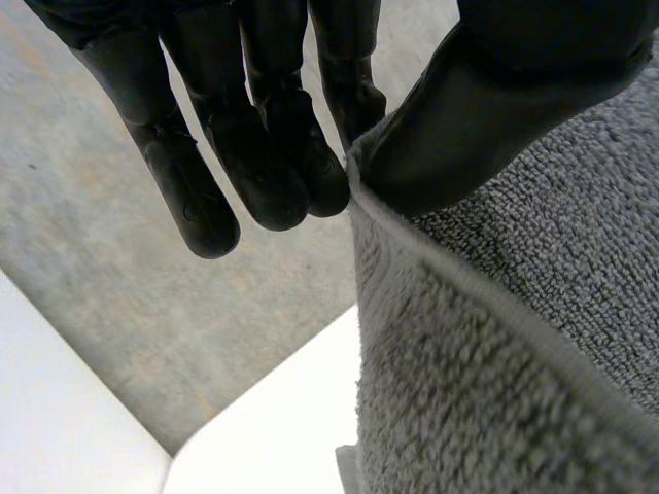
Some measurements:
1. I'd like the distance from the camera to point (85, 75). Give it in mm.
About 590 mm.
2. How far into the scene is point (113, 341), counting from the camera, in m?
About 0.620 m from the camera.
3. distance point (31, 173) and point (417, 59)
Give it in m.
It's about 0.641 m.
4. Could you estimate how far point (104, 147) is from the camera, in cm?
The camera is 60.3 cm from point (104, 147).
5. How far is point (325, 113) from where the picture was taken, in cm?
I'd estimate 67.3 cm.
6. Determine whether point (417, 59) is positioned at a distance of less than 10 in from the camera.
No.
